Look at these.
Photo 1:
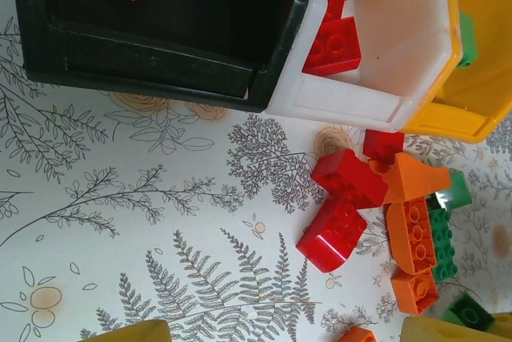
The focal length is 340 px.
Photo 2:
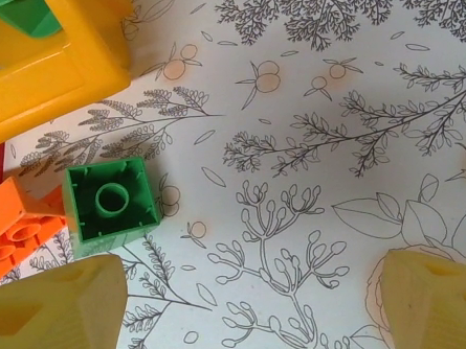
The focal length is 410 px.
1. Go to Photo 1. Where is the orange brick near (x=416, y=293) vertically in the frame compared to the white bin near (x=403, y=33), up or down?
down
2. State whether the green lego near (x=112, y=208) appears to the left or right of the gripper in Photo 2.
left
